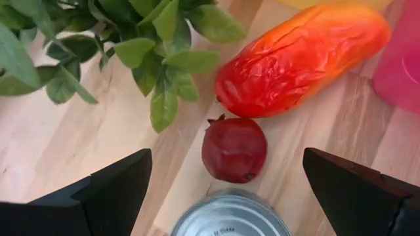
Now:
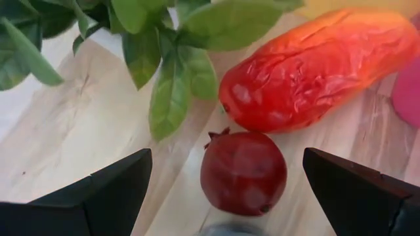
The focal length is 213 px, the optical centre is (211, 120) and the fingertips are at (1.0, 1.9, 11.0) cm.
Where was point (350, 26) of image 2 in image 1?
[318, 24]
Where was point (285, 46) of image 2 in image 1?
[262, 47]
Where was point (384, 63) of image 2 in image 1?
[350, 55]
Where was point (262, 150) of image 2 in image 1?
[246, 133]
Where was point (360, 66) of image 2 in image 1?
[326, 59]
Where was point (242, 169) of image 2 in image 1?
[229, 148]
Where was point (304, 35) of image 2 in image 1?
[278, 36]
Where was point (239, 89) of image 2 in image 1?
[228, 84]
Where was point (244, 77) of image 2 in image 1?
[231, 74]
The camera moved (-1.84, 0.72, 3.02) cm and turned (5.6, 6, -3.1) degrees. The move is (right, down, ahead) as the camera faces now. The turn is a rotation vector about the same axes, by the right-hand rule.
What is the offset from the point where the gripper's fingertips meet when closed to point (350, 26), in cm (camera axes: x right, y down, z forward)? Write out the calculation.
In image 1: (318, 24)
Lens distortion: small
Without the rotation = (318, 24) rotated by (-5.6, -6, 3.1) degrees = (292, 57)
Parallax in x = 292 - 350 = -58 px
Pixels from centre = 292 - 211 = 81 px
Depth = (focal length · move right - pixels from centre · move ahead) / parallax = (213 · (-1.84) - 81 · 3.02) / (-58) = (-391.92 - 244.62) / (-58) = -636.54 / (-58) = 11.0 cm
Right of the camera = (x - centre x) · depth / focal length = (350 - 211) · 11.0 / 213 = 7.2 cm
Down from the camera = (y - centre y) · depth / focal length = (26 - 120) · 11.0 / 213 = -4.9 cm
From the fingertips = (right, down, depth) - fingertips = (7.2, -4.9, 11.0) - (1.0, 1.9, 11.0) = (6.2, -6.8, 0.0) cm
Between the fingers? no
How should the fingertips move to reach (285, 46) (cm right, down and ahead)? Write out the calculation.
In image 1: (262, 47)
Lens distortion: small
Without the rotation = (262, 47) rotated by (-5.6, -6, 3.1) degrees = (241, 73)
Parallax in x = 241 - 285 = -44 px
Pixels from centre = 241 - 211 = 30 px
Depth = (focal length · move right - pixels from centre · move ahead) / parallax = (213 · (-1.84) - 30 · 3.02) / (-44) = (-391.92 - 90.6) / (-44) = -482.52 / (-44) = 11.0 cm
Right of the camera = (x - centre x) · depth / focal length = (285 - 211) · 11.0 / 213 = 3.8 cm
Down from the camera = (y - centre y) · depth / focal length = (46 - 120) · 11.0 / 213 = -3.8 cm
From the fingertips = (right, down, depth) - fingertips = (3.8, -3.8, 11.0) - (1.0, 1.9, 11.0) = (2.8, -5.7, 0.0) cm
Between the fingers? no
